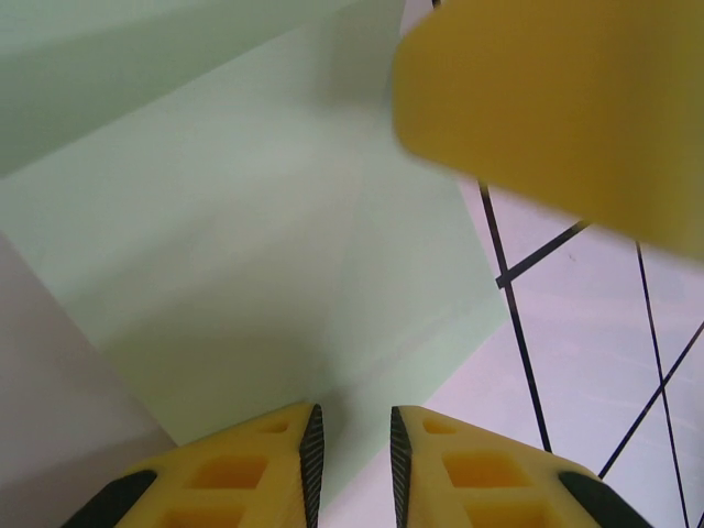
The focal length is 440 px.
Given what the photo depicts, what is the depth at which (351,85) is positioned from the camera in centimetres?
10.3

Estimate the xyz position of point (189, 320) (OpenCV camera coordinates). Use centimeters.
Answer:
(-3.0, 1.0, 8.1)

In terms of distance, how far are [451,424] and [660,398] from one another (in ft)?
0.638

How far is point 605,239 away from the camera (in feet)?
0.588

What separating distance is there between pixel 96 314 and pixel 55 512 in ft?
0.104

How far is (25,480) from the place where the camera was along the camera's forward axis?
6.7 centimetres

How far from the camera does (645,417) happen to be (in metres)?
0.202

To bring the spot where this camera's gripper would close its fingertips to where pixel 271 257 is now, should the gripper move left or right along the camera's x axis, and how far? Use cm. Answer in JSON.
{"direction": "left", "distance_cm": 1.8}

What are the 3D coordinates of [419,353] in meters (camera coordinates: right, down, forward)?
(0.019, 0.023, 0.116)

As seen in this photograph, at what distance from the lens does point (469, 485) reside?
71 millimetres

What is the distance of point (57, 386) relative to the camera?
69 millimetres

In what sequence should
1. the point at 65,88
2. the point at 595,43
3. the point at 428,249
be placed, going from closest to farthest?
the point at 595,43
the point at 65,88
the point at 428,249

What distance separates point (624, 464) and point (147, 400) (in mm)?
203

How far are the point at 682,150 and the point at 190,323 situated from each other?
0.076 meters

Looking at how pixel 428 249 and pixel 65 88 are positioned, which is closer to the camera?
pixel 65 88

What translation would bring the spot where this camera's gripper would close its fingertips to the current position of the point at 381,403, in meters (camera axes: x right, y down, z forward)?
(0.006, 0.000, 0.015)

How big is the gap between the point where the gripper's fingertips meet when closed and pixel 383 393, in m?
0.017

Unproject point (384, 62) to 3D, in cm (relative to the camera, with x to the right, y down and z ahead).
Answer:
(0.9, -5.2, 10.9)

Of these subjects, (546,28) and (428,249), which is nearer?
(546,28)

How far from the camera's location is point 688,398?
0.236 m

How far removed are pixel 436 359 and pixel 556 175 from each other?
8.6 cm

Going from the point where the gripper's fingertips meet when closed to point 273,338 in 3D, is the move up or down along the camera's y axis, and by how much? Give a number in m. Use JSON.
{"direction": "up", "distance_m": 0.019}

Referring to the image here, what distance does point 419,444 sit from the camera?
7.1cm

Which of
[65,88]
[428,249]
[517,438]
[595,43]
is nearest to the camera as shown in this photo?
[595,43]

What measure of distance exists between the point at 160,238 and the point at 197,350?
0.072ft

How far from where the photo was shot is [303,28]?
9.5cm

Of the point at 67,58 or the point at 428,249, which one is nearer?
the point at 67,58
